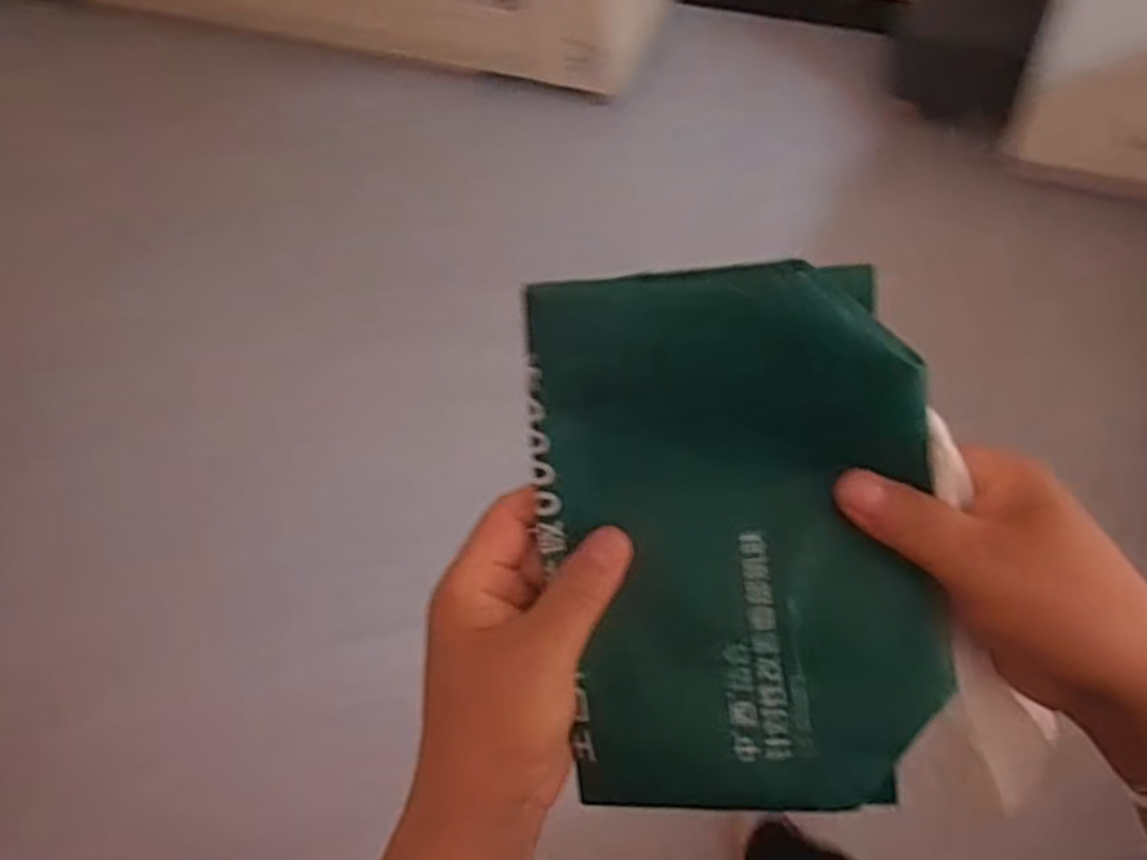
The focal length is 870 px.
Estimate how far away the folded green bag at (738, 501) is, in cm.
30.3
